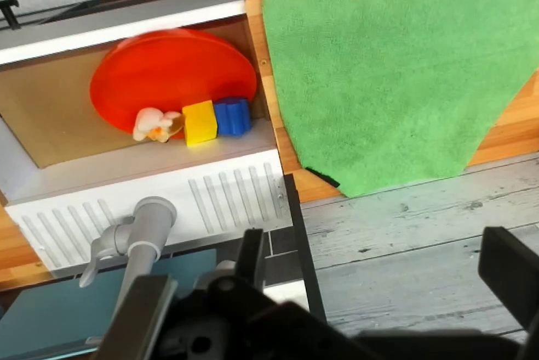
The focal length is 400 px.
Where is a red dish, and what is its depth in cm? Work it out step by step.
Pixel: (171, 69)
Edges: (90, 96), (241, 54)
Size in pixels = √((241 − 90)² + (96 − 54)²) = 157 px
True size ≈ 17.1 cm
Depth = focal length × true size ÷ size in pixels = 400 × 17.1 ÷ 157 = 43.6 cm
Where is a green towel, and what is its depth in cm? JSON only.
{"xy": [402, 72], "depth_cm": 46.3}
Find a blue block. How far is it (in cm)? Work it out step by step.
Pixel: (232, 114)
Edges: (229, 97), (235, 135)
Size in pixels = √((235 − 229)² + (135 − 97)²) = 38 px
True size ≈ 4.8 cm
Depth = focal length × true size ÷ size in pixels = 400 × 4.8 ÷ 38 = 50.5 cm
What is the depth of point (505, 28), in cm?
45.2
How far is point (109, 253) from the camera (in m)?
0.45
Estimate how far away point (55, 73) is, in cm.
47.3
